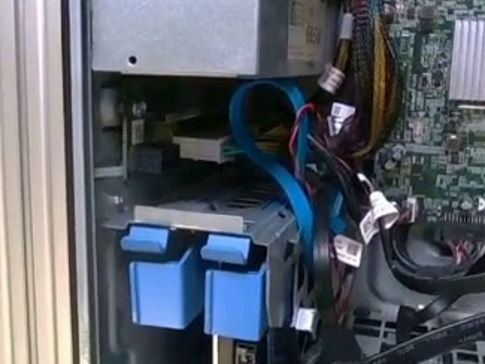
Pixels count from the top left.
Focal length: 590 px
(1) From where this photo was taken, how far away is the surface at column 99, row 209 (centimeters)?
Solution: approx. 23.2 cm
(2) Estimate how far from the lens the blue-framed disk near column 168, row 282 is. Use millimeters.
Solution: approx. 228 mm
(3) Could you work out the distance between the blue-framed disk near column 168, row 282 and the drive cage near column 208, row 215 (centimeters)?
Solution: approx. 3.2 cm
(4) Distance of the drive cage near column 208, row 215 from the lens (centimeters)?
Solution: approx. 21.8 cm
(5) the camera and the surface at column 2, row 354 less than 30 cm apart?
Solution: no
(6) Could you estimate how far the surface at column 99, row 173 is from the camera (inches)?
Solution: approx. 9.0 in
